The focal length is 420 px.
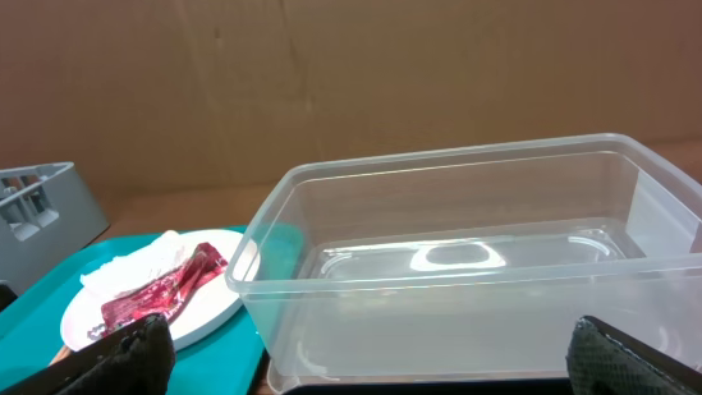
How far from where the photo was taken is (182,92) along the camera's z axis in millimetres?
620

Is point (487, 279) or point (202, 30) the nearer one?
point (487, 279)

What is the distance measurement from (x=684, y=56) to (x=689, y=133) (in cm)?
11.2

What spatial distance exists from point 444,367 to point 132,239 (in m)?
0.428

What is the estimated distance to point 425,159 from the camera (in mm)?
394

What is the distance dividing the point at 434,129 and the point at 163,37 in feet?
1.326

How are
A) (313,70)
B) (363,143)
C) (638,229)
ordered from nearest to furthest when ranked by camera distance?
(638,229)
(313,70)
(363,143)

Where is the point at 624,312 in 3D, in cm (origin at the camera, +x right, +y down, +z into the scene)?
(16.1, 6.8, 23.8)

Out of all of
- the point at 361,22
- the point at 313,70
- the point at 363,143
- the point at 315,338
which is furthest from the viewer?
the point at 363,143

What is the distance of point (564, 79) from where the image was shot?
0.537m

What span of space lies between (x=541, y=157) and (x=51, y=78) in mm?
698

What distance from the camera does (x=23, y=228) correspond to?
1.670ft

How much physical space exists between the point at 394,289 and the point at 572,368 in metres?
0.152

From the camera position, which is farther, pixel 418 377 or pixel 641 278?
pixel 418 377

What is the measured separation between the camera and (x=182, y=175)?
27.25 inches

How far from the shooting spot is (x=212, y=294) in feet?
1.353

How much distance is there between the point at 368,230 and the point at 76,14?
0.518 m

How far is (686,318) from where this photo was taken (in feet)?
0.780

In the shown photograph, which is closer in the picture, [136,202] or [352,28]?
[352,28]

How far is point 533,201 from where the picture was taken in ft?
1.319

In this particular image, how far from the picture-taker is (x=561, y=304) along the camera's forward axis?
24.0cm

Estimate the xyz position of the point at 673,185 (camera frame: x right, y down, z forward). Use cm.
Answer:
(23.1, -0.8, 28.4)

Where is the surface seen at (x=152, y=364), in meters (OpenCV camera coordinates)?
(-0.042, 0.035, 0.090)
